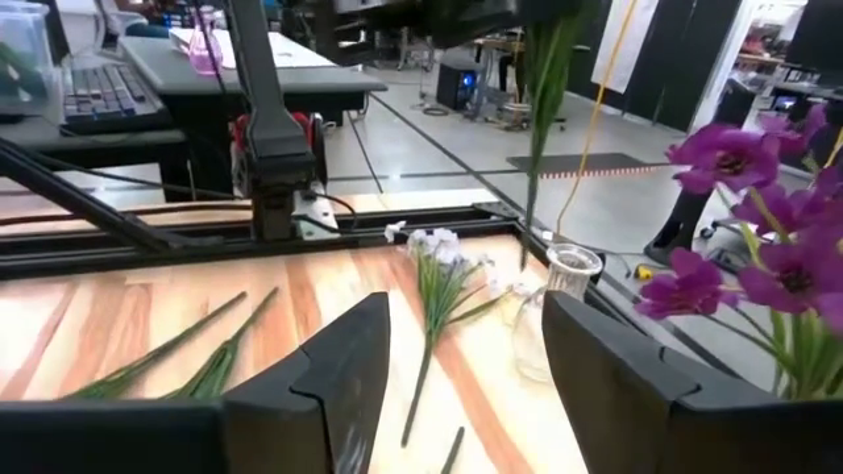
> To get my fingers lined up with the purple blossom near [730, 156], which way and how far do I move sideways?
right by 97 millimeters
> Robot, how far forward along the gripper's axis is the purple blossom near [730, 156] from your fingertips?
approximately 55 millimeters
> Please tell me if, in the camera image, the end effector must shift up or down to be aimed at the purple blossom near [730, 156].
up
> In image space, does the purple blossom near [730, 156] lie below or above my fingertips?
above
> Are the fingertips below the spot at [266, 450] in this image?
no
